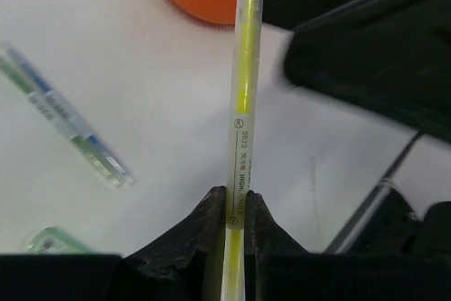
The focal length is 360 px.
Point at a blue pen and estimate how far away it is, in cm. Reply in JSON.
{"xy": [66, 111], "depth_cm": 29.6}
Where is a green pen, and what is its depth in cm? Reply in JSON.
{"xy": [36, 99], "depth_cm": 28.7}
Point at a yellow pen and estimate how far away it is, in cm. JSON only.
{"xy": [248, 19], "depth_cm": 13.2}
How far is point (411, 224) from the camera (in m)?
0.46
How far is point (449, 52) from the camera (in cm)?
7.8
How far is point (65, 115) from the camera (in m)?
0.29
